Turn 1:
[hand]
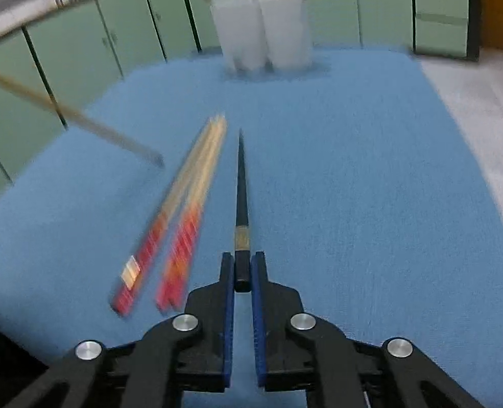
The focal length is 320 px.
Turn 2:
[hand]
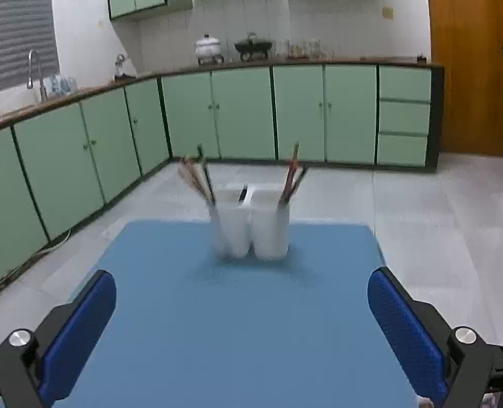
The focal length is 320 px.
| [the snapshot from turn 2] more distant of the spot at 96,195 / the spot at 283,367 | The spot at 96,195 |
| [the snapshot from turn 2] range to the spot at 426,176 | 198.3 cm |
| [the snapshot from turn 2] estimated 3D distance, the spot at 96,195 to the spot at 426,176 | 224.1 cm |
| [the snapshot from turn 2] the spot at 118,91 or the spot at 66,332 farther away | The spot at 118,91 |
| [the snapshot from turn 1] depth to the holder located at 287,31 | 40.7 cm |
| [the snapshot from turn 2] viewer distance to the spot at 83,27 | 203.0 cm |
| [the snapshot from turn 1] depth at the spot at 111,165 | 33.7 cm |
